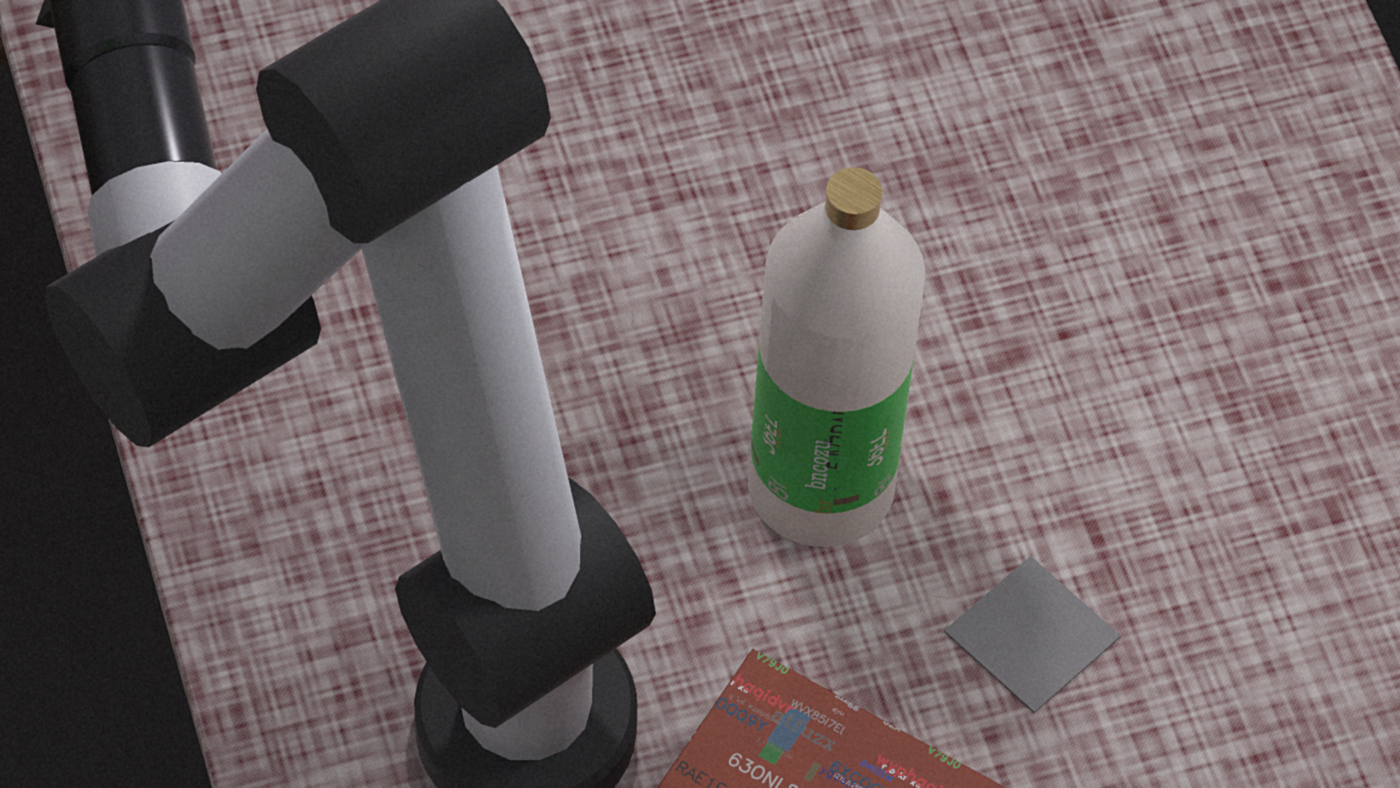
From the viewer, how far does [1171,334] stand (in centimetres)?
262.3

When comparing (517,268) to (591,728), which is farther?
(591,728)

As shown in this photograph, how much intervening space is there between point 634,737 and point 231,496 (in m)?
0.292

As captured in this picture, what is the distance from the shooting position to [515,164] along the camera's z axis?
105.21 inches

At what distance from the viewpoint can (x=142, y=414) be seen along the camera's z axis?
2.166 metres

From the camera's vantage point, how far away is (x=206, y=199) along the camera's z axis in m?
2.136

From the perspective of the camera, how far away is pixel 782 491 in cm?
249.8

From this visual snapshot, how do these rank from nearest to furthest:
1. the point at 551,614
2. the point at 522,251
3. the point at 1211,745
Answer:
1. the point at 551,614
2. the point at 1211,745
3. the point at 522,251

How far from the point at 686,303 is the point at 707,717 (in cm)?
32.7

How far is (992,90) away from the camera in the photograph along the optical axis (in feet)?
8.902

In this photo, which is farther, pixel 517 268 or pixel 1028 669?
pixel 1028 669

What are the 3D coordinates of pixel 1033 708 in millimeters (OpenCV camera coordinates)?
(193, 182, 2484)

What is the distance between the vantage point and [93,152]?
2229mm

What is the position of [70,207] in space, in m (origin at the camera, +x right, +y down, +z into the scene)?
(-0.388, -0.115, 2.645)

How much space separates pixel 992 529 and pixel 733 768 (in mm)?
261

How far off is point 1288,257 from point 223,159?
66.3 cm

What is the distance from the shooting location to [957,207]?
266.6 cm
